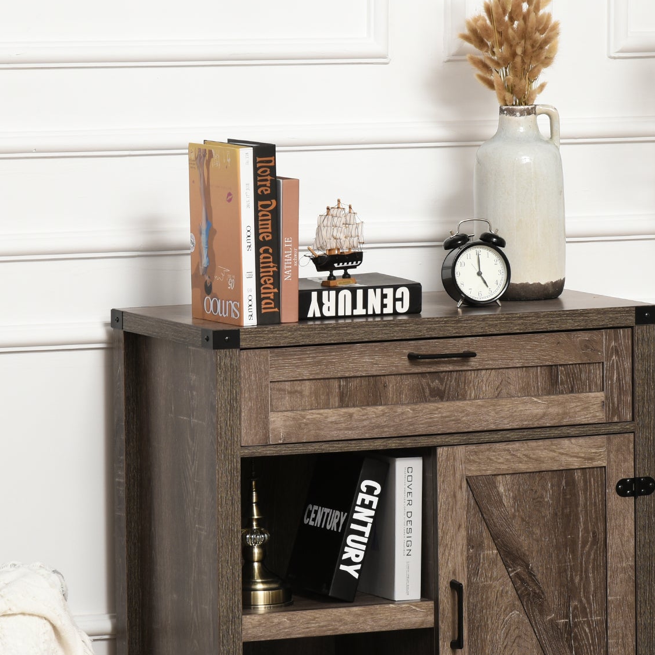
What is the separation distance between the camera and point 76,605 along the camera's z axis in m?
5.80

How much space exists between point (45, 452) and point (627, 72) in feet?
4.29

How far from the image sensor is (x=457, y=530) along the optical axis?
531 centimetres

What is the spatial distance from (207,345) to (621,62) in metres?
1.43

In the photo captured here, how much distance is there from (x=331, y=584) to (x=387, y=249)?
33.5 inches

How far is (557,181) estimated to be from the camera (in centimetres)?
563

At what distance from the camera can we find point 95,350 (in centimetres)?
579

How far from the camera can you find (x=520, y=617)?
5.37 m

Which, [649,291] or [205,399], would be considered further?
[649,291]

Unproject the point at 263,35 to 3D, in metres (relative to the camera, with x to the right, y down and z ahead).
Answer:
(-0.11, -0.51, 5.87)

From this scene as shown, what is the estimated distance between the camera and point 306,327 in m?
5.12

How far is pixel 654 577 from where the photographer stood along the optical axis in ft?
18.1

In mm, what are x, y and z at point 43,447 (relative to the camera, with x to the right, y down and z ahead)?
(-485, 205, 5761)

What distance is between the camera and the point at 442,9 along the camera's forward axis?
6013 mm

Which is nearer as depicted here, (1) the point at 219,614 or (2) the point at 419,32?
(1) the point at 219,614

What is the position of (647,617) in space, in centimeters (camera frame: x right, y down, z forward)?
(52, 47, 549)

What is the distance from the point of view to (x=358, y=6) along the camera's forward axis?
5942 millimetres

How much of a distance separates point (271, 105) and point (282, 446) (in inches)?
36.9

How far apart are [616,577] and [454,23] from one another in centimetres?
112

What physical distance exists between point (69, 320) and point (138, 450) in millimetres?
269
